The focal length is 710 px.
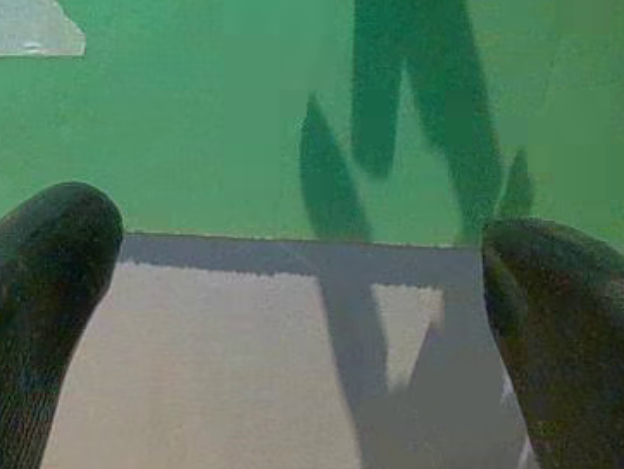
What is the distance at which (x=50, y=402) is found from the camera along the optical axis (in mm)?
84

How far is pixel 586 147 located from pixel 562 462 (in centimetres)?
26.5

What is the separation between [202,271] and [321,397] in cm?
11.7

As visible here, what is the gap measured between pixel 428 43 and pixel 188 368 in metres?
0.24

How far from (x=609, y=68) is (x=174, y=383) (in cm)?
29.3

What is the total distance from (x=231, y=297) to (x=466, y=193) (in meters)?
0.14

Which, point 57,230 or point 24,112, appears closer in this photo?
point 57,230

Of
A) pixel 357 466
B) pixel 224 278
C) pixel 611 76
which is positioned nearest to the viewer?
pixel 611 76

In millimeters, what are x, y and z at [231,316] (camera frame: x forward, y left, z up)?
(403, 46, -46)

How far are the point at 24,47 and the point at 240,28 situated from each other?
0.331ft

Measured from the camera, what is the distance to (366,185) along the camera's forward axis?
341 millimetres

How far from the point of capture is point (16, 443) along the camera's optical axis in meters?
0.07

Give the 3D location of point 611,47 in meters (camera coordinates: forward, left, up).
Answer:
(0.301, -0.124, 0.079)

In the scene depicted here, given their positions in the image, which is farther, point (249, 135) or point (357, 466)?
point (357, 466)

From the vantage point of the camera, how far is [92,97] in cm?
31.9

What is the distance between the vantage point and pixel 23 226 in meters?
0.08

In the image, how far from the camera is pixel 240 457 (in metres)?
0.47

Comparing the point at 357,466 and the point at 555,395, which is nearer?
the point at 555,395

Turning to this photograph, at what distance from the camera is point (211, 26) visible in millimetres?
301

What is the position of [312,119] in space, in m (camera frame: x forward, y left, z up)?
(0.323, 0.000, 0.053)

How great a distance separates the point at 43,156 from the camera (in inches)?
13.24

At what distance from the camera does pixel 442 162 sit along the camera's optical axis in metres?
0.33

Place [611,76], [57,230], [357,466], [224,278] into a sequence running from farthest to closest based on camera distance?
[357,466] → [224,278] → [611,76] → [57,230]
